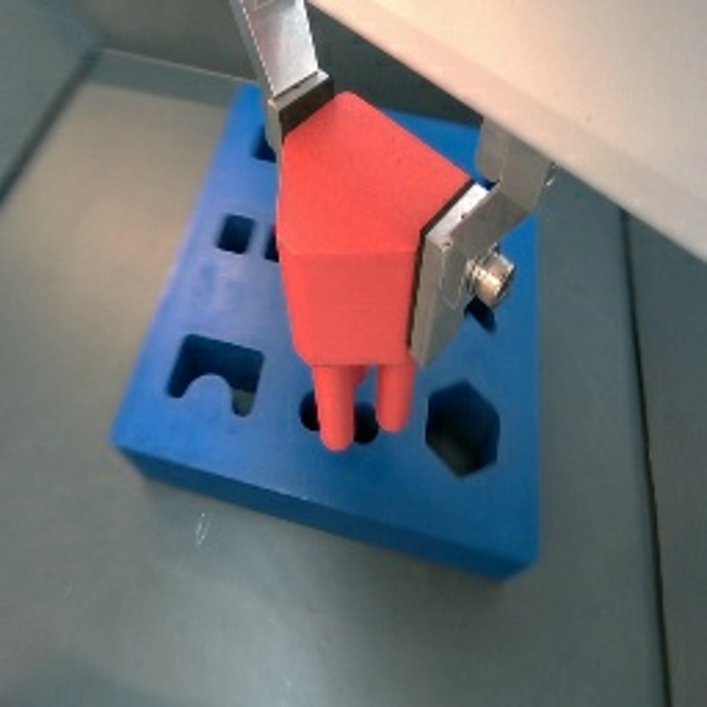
Question: Could you estimate how far point (393, 462) is from the camera?
Answer: ~22.8 centimeters

Question: camera distance: point (191, 539) less than point (479, 501)? Return a boolean.
Answer: false

Question: Measure how far point (86, 556) and point (191, 539) are from each other.
Answer: ~6.2 centimeters

